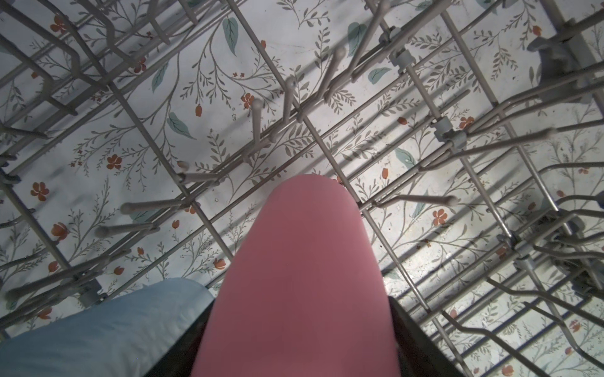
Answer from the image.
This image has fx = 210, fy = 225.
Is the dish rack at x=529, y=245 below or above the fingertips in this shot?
above
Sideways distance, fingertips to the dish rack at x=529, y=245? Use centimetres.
right 18.2 cm
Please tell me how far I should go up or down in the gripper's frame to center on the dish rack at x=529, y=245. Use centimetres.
down 2.5 cm
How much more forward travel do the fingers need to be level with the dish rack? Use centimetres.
approximately 6.7 cm
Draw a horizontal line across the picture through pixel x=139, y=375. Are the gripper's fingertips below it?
no
